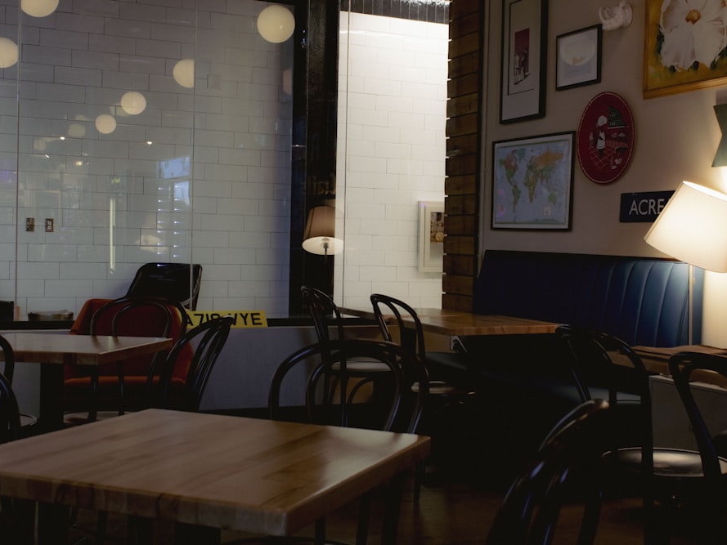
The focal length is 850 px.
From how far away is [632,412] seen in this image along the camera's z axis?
3.84m

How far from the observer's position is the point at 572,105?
499 cm

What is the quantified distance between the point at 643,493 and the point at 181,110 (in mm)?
4027

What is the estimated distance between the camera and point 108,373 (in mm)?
4470

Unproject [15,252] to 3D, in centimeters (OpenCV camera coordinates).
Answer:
(-215, -13, 521)

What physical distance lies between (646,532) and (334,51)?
4.14 metres

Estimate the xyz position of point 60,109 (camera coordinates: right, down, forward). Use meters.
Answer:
(-1.91, -1.03, 5.33)

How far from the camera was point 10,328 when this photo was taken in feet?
16.8

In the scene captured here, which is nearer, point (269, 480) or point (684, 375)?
point (269, 480)

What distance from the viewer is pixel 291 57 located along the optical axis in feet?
19.5

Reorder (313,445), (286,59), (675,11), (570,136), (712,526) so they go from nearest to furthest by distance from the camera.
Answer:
(313,445), (712,526), (675,11), (570,136), (286,59)

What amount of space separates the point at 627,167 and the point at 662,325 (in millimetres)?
918

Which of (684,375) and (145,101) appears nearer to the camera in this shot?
(684,375)

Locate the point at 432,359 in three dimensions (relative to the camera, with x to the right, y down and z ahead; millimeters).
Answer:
(417, 526, 5176)

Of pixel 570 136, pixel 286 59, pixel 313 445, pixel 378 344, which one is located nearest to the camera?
pixel 313 445

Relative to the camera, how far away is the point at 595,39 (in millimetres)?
4769

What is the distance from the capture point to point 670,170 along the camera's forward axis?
430 cm

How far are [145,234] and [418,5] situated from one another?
8.45 feet

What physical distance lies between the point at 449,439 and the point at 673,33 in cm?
253

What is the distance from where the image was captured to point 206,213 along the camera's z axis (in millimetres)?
5737

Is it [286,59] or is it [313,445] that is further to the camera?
[286,59]

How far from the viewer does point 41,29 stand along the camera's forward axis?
526 centimetres

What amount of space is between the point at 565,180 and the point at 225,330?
8.75 feet
